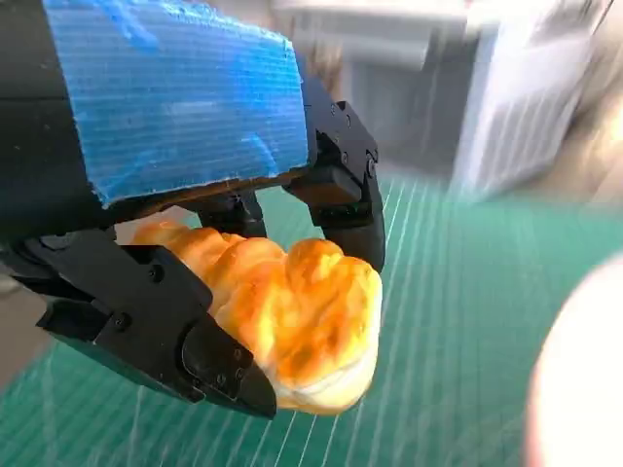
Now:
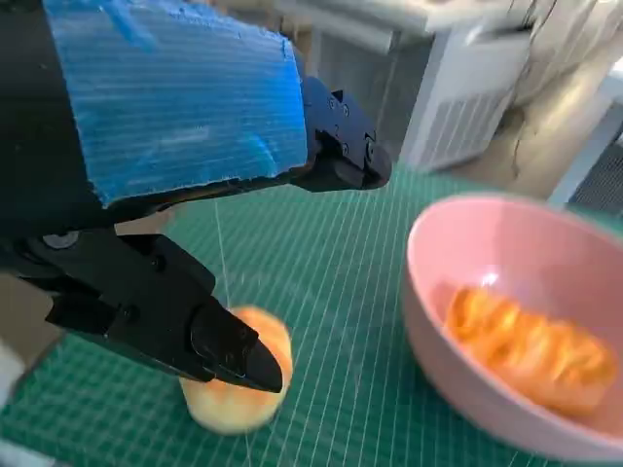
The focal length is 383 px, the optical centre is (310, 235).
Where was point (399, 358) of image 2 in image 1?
out of view
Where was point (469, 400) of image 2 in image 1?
out of view
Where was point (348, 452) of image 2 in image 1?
out of view
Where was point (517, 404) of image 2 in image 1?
out of view
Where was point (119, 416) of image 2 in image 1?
out of view
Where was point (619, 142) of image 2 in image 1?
out of view
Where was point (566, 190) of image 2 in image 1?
out of view
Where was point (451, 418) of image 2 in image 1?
out of view
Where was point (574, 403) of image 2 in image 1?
out of view
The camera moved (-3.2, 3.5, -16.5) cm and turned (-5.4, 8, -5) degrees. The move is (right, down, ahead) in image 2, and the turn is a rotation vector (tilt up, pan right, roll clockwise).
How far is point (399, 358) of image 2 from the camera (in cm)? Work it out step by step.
Same point in image 1: out of view, so can't triangulate
Depth ≈ 29.5 cm
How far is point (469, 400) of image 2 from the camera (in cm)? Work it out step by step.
Same point in image 1: out of view, so can't triangulate
Depth ≈ 19.9 cm
